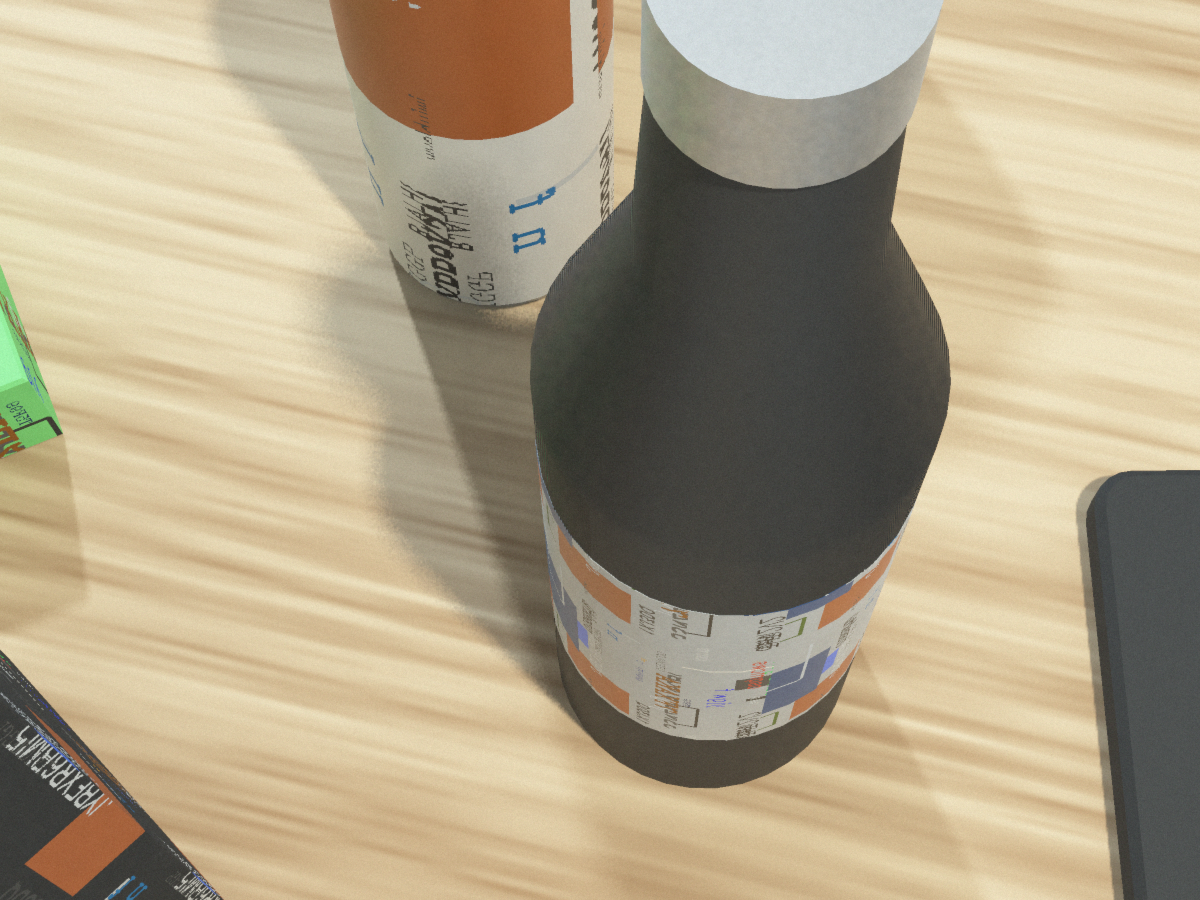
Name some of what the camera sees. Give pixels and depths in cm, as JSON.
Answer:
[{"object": "bottle", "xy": [739, 387], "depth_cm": 24.3}]

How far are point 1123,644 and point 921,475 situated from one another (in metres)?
0.139

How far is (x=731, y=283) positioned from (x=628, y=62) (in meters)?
0.248

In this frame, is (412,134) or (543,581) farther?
(543,581)

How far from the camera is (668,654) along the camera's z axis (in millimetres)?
313

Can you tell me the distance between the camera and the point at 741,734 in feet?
1.170

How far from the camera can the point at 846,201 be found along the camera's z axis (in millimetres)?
211

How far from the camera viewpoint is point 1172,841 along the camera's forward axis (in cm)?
37.9

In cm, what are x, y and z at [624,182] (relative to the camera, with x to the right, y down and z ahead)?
(0.6, -6.1, 44.9)

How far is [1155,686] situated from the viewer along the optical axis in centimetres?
39.1

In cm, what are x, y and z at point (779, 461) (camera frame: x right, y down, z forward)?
(2.3, 0.1, 25.3)

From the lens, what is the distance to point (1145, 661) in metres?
0.393

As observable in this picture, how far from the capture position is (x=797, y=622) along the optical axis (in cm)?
29.8

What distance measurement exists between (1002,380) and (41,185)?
0.222m

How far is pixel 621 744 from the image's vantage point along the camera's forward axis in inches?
15.09

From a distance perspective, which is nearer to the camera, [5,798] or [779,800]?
[5,798]

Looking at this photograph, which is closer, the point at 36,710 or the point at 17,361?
the point at 36,710

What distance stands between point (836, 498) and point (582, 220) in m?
0.167
